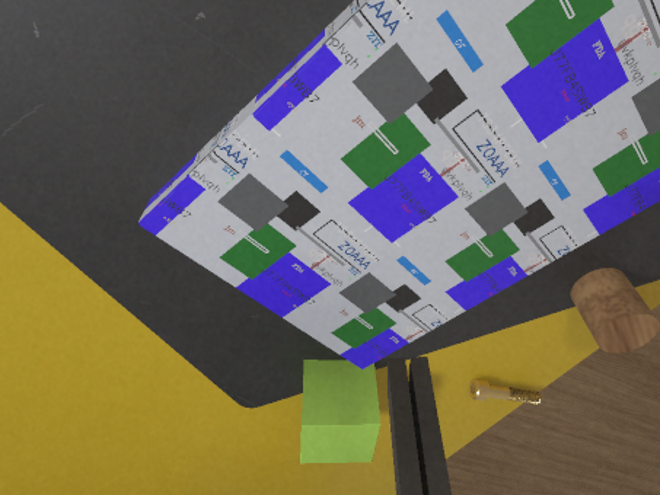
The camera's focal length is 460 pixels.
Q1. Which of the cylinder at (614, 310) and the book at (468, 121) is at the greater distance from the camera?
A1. The cylinder

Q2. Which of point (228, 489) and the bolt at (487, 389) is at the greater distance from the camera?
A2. Point (228, 489)

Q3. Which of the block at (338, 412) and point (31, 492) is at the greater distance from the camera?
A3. Point (31, 492)

